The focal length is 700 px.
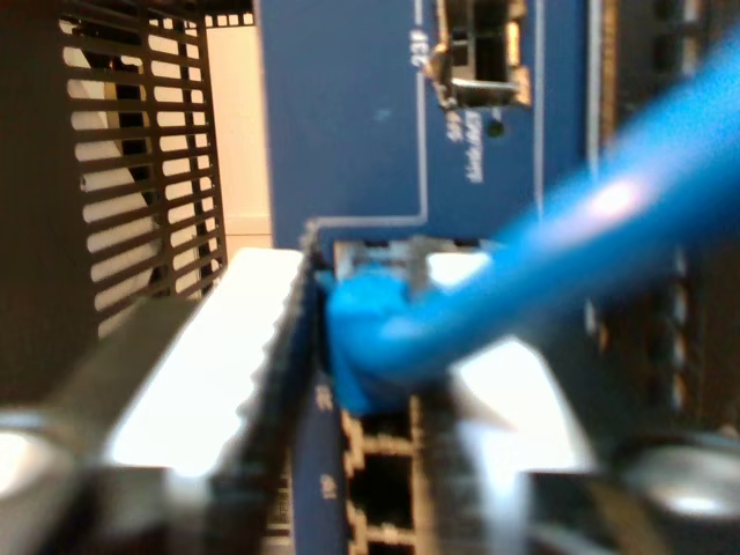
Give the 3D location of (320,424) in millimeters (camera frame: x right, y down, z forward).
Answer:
(-9, 23, 107)

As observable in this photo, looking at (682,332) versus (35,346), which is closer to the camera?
(682,332)

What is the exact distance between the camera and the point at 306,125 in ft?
0.32

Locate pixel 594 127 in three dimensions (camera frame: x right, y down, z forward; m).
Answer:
(0.028, -0.019, 0.092)

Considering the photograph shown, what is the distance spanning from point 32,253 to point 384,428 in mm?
255

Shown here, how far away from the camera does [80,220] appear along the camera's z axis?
33.9 centimetres

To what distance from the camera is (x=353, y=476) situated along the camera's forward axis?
0.351 ft

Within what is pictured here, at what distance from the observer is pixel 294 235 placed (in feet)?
0.33

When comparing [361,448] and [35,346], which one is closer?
[361,448]

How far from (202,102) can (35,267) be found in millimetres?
243

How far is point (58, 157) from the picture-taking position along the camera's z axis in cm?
32.5

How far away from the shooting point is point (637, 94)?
0.287ft

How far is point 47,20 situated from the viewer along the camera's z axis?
32.0 centimetres

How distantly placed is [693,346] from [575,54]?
0.04 metres

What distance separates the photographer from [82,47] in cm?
34.9

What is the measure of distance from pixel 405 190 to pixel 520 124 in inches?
0.71
